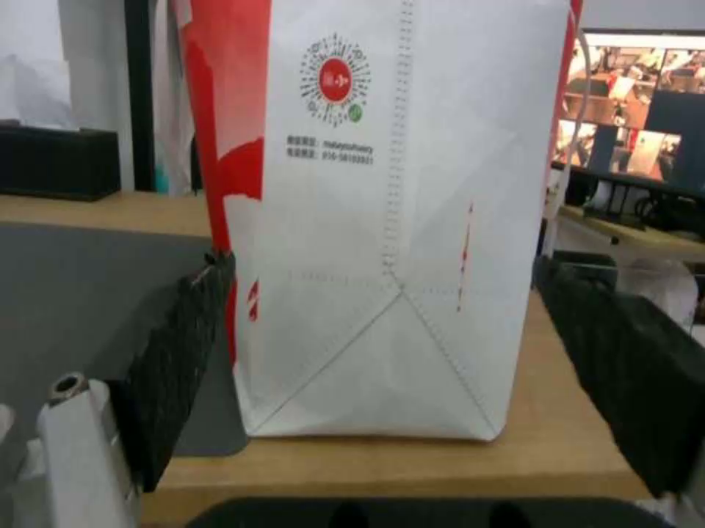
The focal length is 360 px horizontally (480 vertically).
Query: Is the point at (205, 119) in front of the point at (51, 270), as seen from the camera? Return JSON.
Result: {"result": true}
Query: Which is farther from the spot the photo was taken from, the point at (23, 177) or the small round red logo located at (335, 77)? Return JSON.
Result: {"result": "point at (23, 177)"}
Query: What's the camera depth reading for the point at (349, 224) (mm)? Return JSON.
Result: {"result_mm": 237}
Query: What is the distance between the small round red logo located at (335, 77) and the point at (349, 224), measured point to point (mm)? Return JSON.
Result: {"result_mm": 71}
